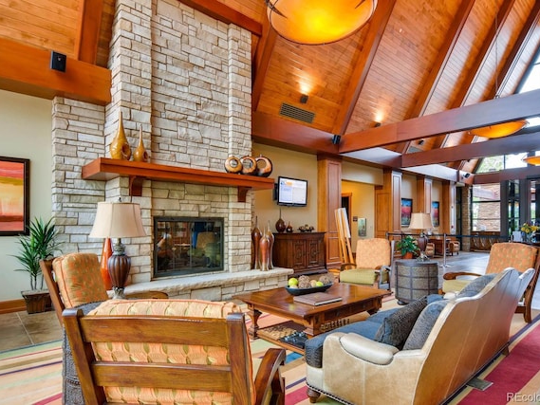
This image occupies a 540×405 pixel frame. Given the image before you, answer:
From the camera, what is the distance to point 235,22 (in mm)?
5666

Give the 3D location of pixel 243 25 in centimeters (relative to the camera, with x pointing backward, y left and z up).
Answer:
(-578, 46, 303)

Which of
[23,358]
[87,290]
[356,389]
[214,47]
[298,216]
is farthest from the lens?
[298,216]

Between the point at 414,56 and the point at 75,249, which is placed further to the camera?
the point at 414,56

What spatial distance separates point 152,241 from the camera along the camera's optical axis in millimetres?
4805

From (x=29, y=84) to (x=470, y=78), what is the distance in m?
10.6

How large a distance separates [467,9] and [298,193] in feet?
19.0

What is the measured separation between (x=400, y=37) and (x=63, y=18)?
6.72 m

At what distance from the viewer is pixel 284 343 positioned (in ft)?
10.4

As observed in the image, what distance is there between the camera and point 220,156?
5564 millimetres

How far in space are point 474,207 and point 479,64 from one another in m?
6.93

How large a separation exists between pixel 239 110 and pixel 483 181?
11.8m

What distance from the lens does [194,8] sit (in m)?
5.24

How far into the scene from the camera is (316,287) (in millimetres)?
3498

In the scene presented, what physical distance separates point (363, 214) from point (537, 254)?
7.36 meters

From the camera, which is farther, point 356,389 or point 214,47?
point 214,47

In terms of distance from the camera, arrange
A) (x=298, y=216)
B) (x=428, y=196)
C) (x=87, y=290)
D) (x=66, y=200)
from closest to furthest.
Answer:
(x=87, y=290), (x=66, y=200), (x=298, y=216), (x=428, y=196)

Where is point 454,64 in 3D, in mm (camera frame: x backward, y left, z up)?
(-9251, -4971, 3744)

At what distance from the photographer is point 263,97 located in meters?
6.83

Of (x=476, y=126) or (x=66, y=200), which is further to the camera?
(x=476, y=126)

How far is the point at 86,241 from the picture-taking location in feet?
15.3

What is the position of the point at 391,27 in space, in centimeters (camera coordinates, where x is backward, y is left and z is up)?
(-747, -266, 382)

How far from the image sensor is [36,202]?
4536 mm
